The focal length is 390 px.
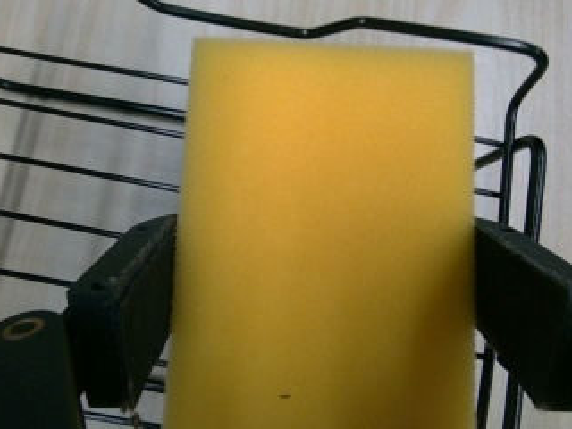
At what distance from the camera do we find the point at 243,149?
0.265ft

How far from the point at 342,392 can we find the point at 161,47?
0.147 m

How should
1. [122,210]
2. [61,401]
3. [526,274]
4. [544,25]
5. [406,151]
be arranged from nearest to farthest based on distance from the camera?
[61,401], [526,274], [406,151], [122,210], [544,25]

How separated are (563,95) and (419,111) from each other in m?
0.116

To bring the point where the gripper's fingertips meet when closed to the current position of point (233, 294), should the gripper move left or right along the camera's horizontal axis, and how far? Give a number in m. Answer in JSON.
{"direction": "left", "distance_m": 0.020}

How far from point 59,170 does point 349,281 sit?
12.9 cm

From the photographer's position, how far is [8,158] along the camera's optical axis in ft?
0.487

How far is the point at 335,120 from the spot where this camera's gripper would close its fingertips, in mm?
39

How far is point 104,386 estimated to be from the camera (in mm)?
68

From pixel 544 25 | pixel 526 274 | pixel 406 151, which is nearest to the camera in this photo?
pixel 526 274

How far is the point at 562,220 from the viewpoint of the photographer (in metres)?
0.163

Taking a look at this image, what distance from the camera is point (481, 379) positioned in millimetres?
120

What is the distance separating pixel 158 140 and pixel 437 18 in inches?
5.17

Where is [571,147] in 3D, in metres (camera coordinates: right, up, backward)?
(0.124, 0.029, -0.167)

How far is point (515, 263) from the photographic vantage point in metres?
0.076

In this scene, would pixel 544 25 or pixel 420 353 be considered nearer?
pixel 420 353

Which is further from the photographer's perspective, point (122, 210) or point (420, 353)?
point (122, 210)

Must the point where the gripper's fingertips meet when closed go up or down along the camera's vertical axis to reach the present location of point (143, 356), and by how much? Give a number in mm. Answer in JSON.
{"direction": "down", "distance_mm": 20}

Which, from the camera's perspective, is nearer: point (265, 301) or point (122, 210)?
point (265, 301)

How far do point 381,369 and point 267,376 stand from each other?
0.91 inches

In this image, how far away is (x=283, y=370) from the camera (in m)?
0.077

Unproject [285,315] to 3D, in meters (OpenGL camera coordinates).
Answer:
(0.000, -0.020, -0.078)

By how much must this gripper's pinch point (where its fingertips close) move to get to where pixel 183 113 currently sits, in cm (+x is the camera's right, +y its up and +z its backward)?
(-5.1, 4.9, -4.3)

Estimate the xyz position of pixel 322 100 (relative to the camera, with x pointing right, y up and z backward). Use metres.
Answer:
(0.008, 0.026, -0.090)

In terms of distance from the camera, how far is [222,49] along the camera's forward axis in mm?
81

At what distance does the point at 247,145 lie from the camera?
0.081m
